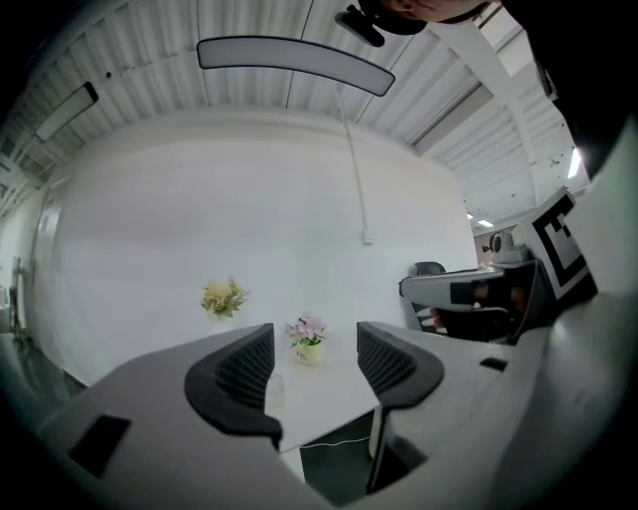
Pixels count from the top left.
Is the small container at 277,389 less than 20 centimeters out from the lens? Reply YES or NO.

NO

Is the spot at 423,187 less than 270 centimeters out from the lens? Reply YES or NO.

YES

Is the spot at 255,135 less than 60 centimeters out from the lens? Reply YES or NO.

NO

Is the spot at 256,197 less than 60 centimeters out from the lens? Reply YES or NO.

NO

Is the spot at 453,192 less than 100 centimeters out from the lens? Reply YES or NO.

NO

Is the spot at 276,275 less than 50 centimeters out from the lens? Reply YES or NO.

NO

